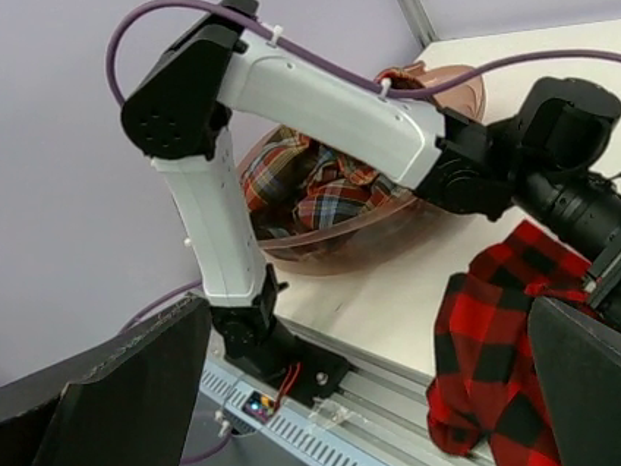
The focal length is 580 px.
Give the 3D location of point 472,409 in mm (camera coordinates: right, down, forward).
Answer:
(139, 152, 482)

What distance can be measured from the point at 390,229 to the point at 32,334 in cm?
52.8

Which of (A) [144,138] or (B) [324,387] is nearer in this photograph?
(A) [144,138]

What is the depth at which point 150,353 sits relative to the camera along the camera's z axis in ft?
0.38

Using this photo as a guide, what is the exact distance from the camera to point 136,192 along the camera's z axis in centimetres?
91.2

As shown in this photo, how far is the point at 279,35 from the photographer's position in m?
0.46

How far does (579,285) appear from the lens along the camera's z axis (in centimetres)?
53.1

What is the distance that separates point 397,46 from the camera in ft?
3.98

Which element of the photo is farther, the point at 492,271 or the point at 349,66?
the point at 349,66

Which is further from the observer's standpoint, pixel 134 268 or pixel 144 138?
pixel 134 268

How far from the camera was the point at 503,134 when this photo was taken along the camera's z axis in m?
0.49

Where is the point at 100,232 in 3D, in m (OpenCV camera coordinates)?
(-0.309, -0.002, 0.887)

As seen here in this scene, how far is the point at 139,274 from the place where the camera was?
3.072 feet

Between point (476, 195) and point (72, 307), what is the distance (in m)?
0.64

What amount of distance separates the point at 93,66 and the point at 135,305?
0.36 meters

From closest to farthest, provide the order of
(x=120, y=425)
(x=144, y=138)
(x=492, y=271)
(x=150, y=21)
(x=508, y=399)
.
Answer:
(x=120, y=425) < (x=508, y=399) < (x=144, y=138) < (x=492, y=271) < (x=150, y=21)

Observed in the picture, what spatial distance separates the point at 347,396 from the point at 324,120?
0.33m

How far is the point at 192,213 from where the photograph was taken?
21.85 inches

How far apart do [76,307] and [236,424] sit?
32.8 centimetres

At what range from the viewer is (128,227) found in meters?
0.91

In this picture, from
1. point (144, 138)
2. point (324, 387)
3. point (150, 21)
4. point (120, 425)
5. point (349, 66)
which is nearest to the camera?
point (120, 425)

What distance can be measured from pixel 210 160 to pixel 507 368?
1.024 ft

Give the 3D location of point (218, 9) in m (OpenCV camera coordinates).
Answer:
(-0.071, -0.175, 0.456)
